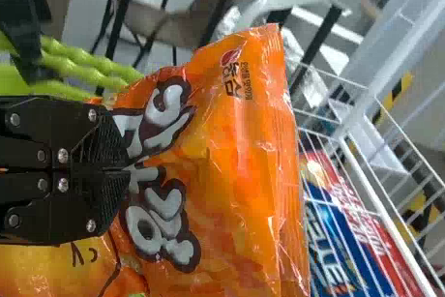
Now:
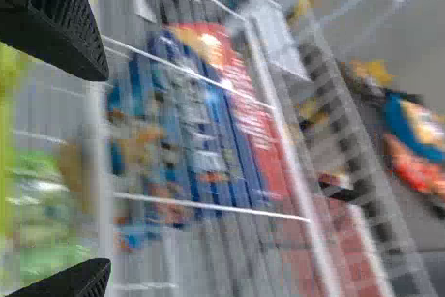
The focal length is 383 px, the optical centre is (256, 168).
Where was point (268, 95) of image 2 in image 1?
[373, 201]
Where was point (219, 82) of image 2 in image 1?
[327, 201]
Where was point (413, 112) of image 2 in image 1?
out of view
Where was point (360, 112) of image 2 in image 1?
out of view
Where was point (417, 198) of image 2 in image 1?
out of view
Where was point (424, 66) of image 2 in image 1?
out of view
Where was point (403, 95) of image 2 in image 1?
out of view
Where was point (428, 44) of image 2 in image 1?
out of view
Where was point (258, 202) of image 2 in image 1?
out of view
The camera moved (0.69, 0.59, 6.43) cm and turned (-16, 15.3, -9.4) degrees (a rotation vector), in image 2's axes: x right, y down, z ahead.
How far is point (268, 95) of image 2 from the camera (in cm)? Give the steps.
Same point in image 1: (373, 201)
Lens distortion: small
Without the rotation = (373, 201) rotated by (16, -15.3, 9.4) degrees = (270, 104)
Shift in y = 104 − 95 = 9 px, too small to triangulate
Estimated depth ≈ 52.0 cm
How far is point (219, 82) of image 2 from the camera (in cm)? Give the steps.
Same point in image 1: (327, 201)
Lens distortion: small
Without the rotation = (327, 201) rotated by (16, -15.3, 9.4) degrees = (226, 96)
Shift in y = 96 − 82 = 14 px
Pixels from centre = 96 − 168 = -72 px
Depth = (focal length × move down − pixels from centre × move ahead) / shift = (383 × 0.59 − (-72) × 6.43) / 14 = (225.97 − (-462.96)) / 14 = 688.93 / 14 = 49.2 cm
